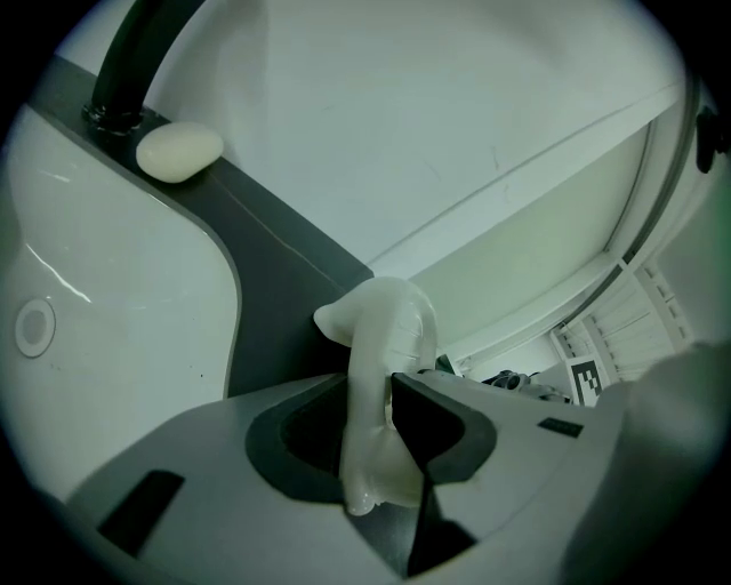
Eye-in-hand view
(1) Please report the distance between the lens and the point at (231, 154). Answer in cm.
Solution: 12.0 centimeters
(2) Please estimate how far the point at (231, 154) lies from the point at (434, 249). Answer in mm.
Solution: 314 millimeters
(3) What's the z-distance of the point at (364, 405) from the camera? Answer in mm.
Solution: 92 millimeters
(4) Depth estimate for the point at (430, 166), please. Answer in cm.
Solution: 17.4 centimeters
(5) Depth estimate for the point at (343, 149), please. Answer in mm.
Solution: 148 millimeters
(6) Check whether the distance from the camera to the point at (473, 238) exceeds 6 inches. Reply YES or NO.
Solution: YES
